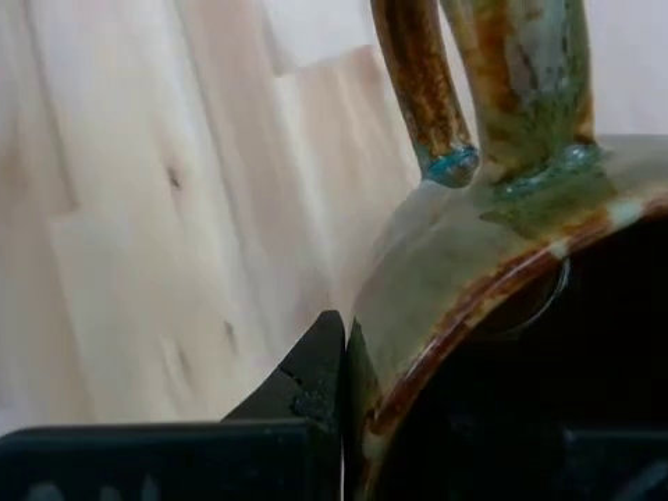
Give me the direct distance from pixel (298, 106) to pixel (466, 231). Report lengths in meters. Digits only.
0.129

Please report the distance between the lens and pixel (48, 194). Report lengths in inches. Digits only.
8.6

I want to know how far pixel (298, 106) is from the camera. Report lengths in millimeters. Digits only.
190

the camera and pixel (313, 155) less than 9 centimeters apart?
No

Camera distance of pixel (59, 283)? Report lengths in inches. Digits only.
8.6

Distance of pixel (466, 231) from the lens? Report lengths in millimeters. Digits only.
82

